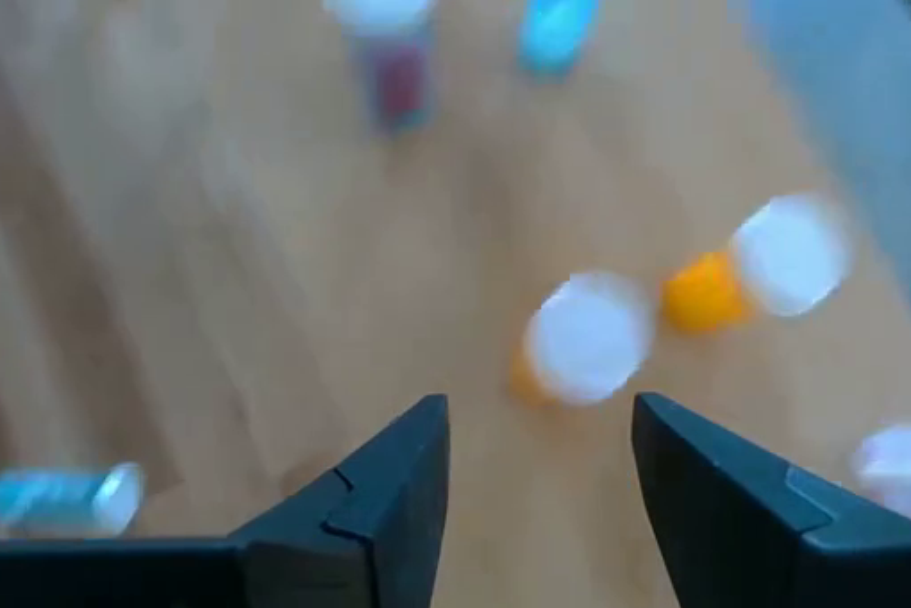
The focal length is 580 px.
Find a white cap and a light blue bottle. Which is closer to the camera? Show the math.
White cap: pixel (788, 244), depth ≈ 14.1 cm
Light blue bottle: pixel (568, 27), depth ≈ 18.8 cm
Compare the depths: 14.1 < 18.8
Answer: white cap
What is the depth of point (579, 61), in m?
0.209
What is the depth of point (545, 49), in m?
0.199
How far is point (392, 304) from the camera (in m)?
0.191
